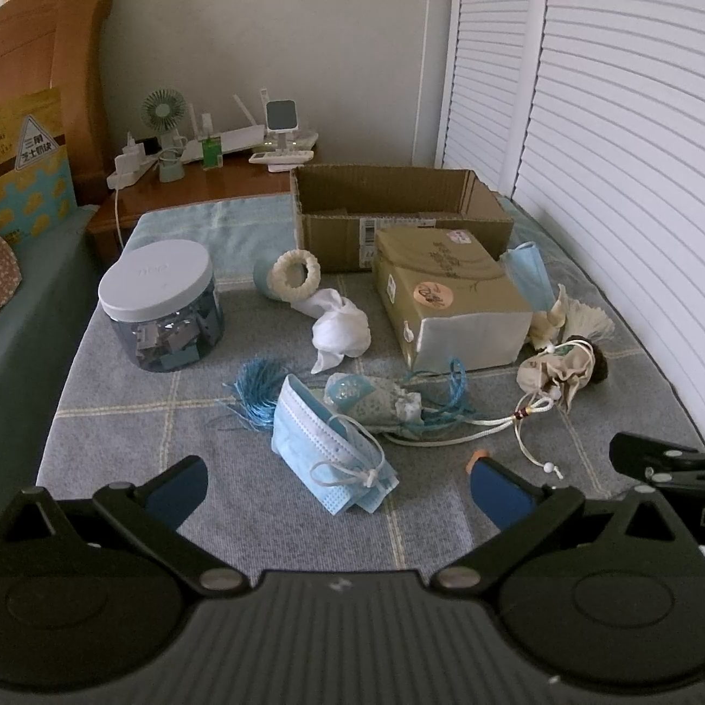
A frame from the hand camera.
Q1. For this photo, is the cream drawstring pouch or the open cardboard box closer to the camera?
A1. I'd say the cream drawstring pouch.

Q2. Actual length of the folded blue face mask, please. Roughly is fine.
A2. Maybe 0.09 metres.

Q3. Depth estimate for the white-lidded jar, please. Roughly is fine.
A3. Estimated at 0.27 metres.

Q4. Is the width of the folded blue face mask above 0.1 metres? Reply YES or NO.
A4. NO

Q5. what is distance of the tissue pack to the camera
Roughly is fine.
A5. Looks like 0.28 metres.

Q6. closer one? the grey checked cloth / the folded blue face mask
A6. Pretty sure it's the folded blue face mask.

